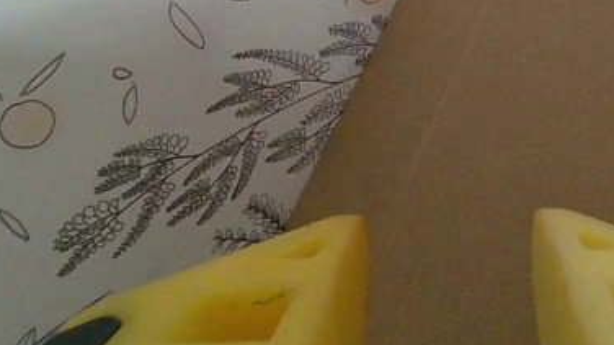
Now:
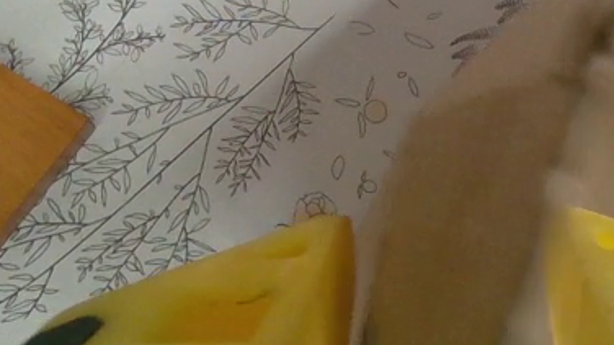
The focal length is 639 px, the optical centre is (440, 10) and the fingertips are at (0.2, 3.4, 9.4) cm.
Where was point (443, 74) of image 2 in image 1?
[195, 104]
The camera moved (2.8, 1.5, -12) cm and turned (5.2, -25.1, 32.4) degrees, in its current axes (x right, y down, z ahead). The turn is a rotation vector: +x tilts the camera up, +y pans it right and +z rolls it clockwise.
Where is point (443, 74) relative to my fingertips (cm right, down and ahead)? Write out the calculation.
In image 1: (195, 104)
Lens distortion: small
Corrected for the turn = (195, 104) rotated by (-5.2, 25.1, -32.4) degrees = (571, 195)
Parallax in x = 571 - 443 = 128 px
Pixels from centre = 571 - 440 = 131 px
Depth = (focal length · move right - pixels from centre · move ahead) / parallax = (639 · 2.8 - 131 · (-12)) / 128 = (1789.2 - (-1572)) / 128 = 3361.2 / 128 = 26.3 cm
Right of the camera = (x - centre x) · depth / focal length = (443 - 440) · 26.3 / 639 = 0.1 cm
Down from the camera = (y - centre y) · depth / focal length = (74 - 10) · 26.3 / 639 = 2.6 cm
Offset = (right, down, depth) - fingertips = (0.1, 2.6, 26.3) - (0.2, 3.4, 9.4) = (-0.1, -0.8, 16.9) cm
Would closing now pinch that exact spot? no
